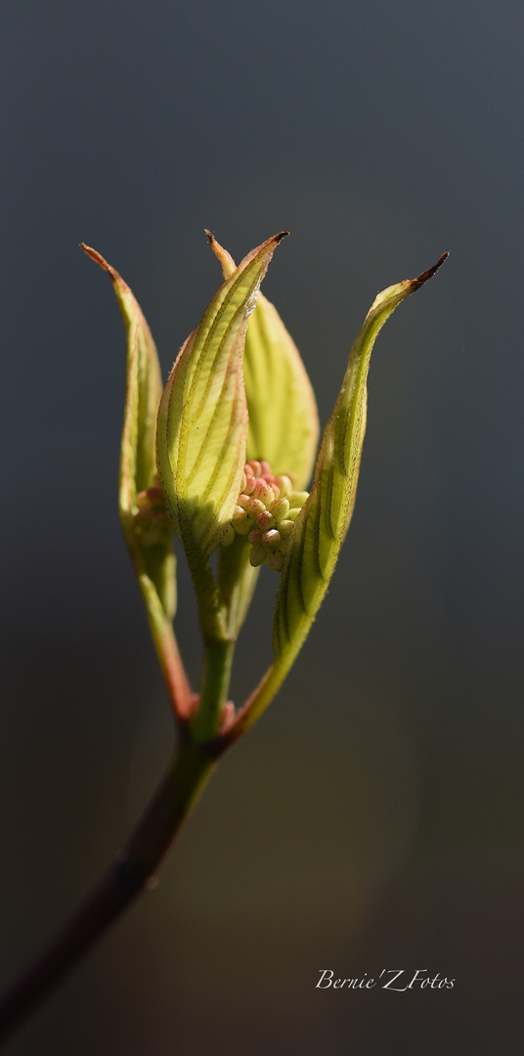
Operator: How far does the unfurling leaf at pixel (323, 506) extend at its longest (centimetres)?
Robot: about 3.8 cm
Operator: Distance from the unfurling leaf at pixel (323, 506) to the green stem at pixel (212, 689) (centimetres)?
Robot: about 1.7 cm
